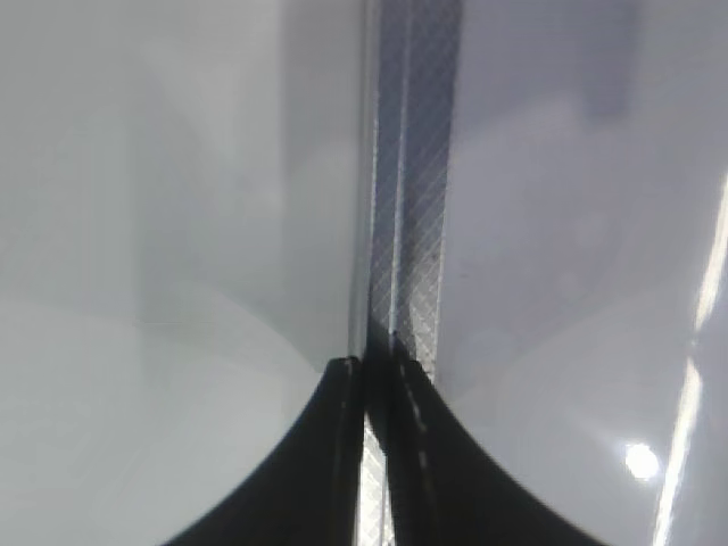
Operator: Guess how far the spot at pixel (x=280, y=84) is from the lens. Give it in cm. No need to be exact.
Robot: 12 cm
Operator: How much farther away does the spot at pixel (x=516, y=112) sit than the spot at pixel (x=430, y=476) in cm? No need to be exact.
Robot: 5 cm
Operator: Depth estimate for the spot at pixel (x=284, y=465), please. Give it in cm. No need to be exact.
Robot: 8 cm
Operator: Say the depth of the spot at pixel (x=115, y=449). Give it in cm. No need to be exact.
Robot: 13 cm
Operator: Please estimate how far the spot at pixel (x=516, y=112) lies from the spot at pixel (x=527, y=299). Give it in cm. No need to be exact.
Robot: 5 cm
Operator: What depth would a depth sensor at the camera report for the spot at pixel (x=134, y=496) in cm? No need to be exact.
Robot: 14 cm
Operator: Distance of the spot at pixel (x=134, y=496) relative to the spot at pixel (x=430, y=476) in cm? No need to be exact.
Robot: 10 cm
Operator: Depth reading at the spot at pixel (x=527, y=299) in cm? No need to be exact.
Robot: 14 cm
